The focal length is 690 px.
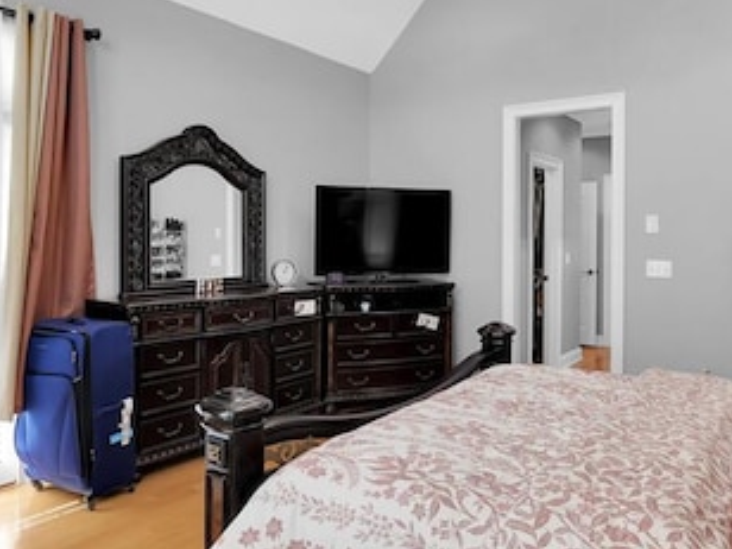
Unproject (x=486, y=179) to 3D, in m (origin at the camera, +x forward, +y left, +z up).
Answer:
(5.06, -0.88, 0.71)

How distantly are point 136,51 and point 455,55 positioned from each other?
7.81ft

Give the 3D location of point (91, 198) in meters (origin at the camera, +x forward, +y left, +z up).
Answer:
(3.67, 1.48, 0.42)

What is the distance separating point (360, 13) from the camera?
4.90 meters

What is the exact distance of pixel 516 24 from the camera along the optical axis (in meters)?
4.79

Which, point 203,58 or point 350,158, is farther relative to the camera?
point 350,158

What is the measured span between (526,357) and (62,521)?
11.3ft

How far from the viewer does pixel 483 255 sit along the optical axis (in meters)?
5.13

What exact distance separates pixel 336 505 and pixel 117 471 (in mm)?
2124

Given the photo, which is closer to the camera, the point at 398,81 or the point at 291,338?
the point at 291,338

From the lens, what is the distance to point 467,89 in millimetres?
5056

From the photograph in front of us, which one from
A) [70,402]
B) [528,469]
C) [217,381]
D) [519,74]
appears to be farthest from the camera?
[519,74]

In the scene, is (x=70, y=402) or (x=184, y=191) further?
(x=184, y=191)

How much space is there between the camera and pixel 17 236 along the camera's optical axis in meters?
3.21

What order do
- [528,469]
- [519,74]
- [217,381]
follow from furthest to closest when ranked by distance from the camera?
[519,74], [217,381], [528,469]

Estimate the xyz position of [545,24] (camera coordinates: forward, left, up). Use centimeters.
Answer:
(467, -124, 174)

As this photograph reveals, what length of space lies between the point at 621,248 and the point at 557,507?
3367mm

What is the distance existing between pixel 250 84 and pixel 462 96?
5.22ft

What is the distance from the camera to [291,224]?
491cm

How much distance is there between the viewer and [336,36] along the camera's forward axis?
197 inches

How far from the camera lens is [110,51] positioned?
3.68 metres

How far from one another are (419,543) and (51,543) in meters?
2.08

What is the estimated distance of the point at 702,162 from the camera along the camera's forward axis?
419 centimetres
